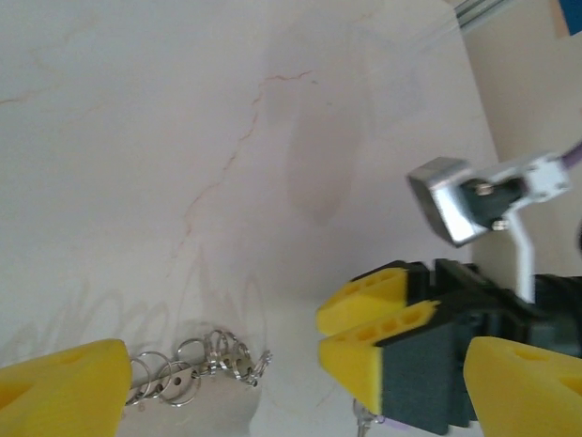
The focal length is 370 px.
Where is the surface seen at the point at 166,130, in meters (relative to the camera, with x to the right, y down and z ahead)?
(-0.078, -0.055, 0.231)

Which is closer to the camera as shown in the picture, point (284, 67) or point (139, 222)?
point (139, 222)

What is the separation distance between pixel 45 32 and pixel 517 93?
688mm

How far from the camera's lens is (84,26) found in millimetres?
213

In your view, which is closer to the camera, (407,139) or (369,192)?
(369,192)

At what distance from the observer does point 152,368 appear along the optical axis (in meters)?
0.19

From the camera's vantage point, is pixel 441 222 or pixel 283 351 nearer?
pixel 441 222

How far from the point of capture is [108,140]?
8.13 inches

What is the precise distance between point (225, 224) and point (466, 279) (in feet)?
0.48

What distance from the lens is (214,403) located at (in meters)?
0.21

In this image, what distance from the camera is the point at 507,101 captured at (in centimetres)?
64.2

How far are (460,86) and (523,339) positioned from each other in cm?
50.9

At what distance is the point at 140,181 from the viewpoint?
21.2 centimetres

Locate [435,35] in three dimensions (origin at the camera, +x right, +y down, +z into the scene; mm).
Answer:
(217, -276, 552)

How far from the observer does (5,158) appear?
0.569ft

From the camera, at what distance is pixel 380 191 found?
1.187 feet

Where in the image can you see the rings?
(192,368)

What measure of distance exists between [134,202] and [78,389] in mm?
147
